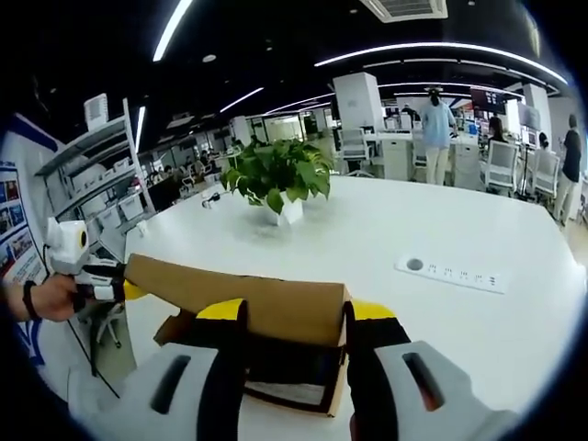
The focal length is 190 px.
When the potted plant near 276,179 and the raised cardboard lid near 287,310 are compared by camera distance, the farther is the potted plant.
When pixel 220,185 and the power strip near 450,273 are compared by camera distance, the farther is pixel 220,185.
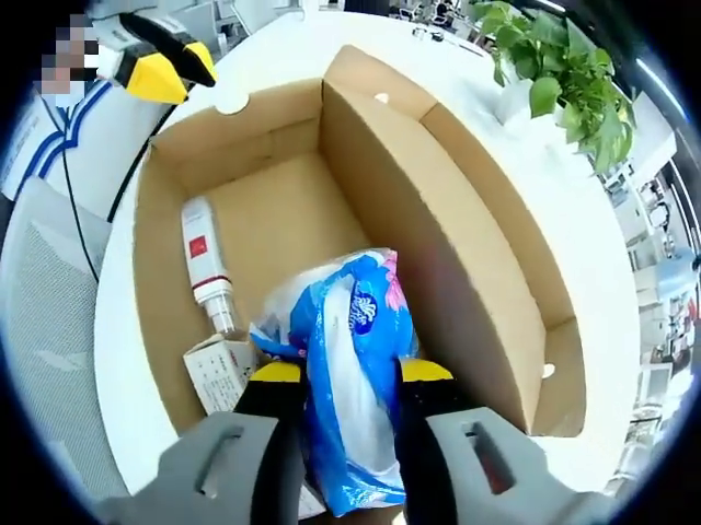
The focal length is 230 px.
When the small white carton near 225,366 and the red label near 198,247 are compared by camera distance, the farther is the red label.
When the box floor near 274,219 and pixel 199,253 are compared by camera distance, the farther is the box floor near 274,219.
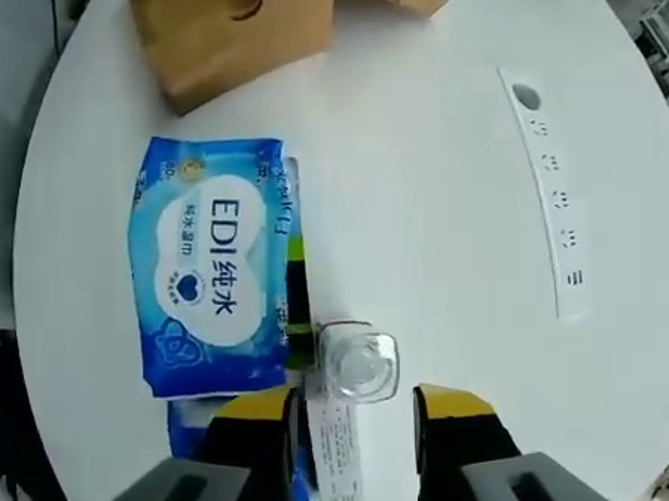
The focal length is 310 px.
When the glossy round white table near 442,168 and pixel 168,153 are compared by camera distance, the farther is the glossy round white table near 442,168.
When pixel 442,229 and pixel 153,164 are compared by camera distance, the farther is pixel 442,229.
